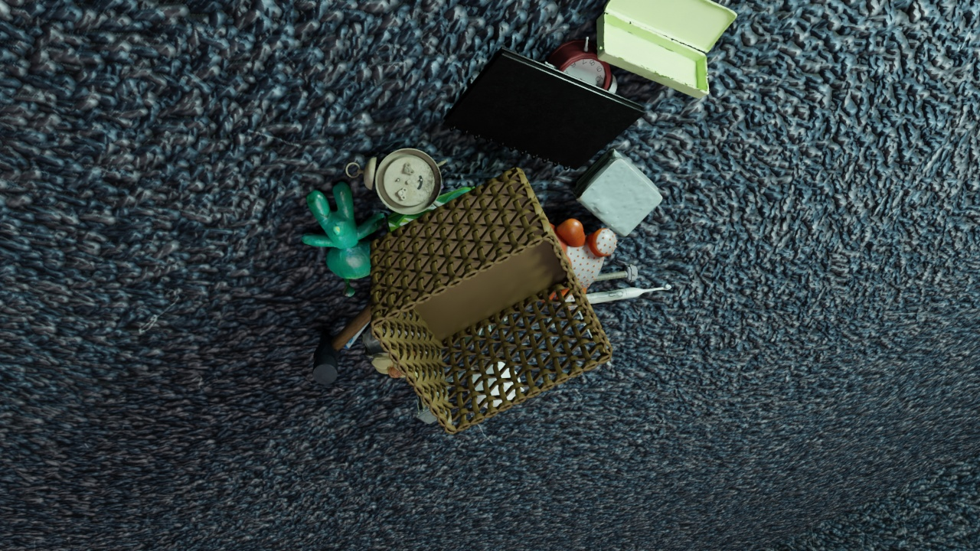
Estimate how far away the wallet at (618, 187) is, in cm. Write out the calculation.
Endpoints: (590, 166), (642, 219)
Actual size ≈ 12.0 cm
Apparent size = √((642 − 590)² + (219 − 166)²) = 74 px
Focal length ≈ 700 px
Depth = focal length × actual size ÷ apparent size = 700 × 12.0 ÷ 74 = 113.5 cm
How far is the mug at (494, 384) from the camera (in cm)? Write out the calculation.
Endpoints: (475, 401), (519, 378)
Actual size ≈ 9.7 cm
Apparent size = √((519 − 475)² + (401 − 378)²) = 50 px
Depth = focal length × actual size ÷ apparent size = 700 × 9.7 ÷ 50 = 135.8 cm
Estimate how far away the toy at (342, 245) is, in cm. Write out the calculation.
Endpoints: (340, 182), (350, 296)
Actual size ≈ 17.5 cm
Apparent size = √((350 − 340)² + (296 − 182)²) = 114 px
Depth = focal length × actual size ÷ apparent size = 700 × 17.5 ÷ 114 = 107.5 cm
